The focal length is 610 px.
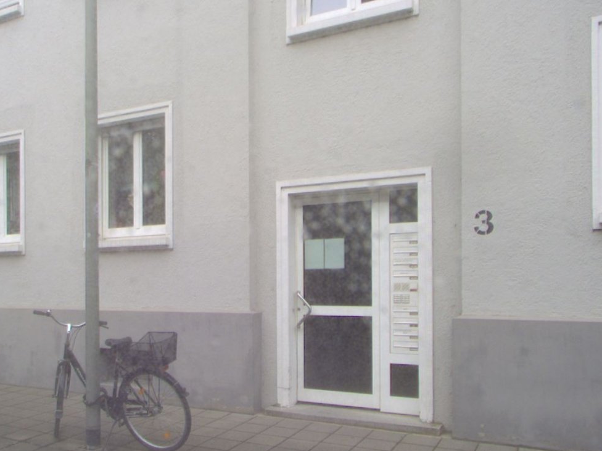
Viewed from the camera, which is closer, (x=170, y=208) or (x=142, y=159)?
(x=170, y=208)

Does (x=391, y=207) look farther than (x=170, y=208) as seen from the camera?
No

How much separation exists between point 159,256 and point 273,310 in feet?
4.89

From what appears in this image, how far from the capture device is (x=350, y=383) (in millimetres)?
6199

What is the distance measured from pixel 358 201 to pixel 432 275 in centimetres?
106

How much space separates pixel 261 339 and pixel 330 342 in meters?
0.71

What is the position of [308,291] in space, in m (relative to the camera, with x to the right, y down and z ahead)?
(0.07, 0.67, 6.44)

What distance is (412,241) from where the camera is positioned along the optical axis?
6.12 meters

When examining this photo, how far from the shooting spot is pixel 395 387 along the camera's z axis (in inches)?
237

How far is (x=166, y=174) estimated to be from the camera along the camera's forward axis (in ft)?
22.6

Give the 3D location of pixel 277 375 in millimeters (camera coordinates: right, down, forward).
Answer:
(-247, 1504, 6274)

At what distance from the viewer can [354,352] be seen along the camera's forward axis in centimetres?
624

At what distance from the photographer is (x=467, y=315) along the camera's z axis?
5.58 metres

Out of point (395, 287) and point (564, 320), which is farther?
point (395, 287)

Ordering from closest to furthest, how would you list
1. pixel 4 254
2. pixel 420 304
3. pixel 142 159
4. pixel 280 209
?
pixel 420 304, pixel 280 209, pixel 142 159, pixel 4 254

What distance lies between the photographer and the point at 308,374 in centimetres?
635

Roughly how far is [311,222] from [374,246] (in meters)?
0.72

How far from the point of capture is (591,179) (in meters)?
5.33

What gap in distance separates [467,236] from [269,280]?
198 centimetres

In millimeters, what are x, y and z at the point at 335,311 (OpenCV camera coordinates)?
(340, 850, 6319)

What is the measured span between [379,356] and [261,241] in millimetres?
1653

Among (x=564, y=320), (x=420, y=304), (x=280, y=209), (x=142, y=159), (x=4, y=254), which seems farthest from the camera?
(x=4, y=254)

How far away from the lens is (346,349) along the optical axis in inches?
248
